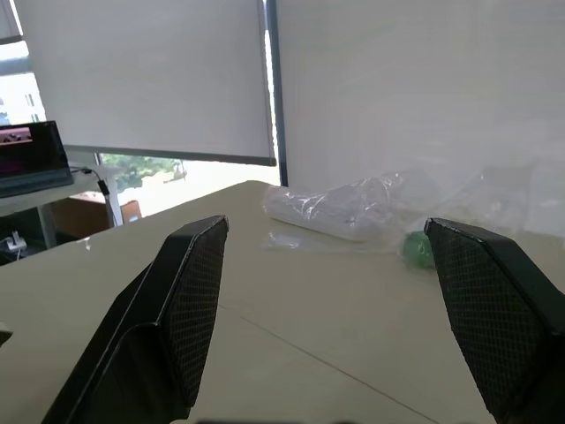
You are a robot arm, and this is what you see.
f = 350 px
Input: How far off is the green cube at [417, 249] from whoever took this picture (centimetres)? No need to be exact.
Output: Roughly 44 cm from the viewpoint.
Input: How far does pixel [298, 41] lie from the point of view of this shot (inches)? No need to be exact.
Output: It's 30 in away.
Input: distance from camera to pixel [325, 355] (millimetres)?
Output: Pixel [325, 355] sits about 318 mm away.
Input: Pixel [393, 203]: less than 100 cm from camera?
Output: yes
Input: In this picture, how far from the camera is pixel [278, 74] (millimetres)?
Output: It's about 830 mm away.
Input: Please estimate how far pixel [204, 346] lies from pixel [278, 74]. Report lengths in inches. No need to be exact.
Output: Estimated: 33 in.
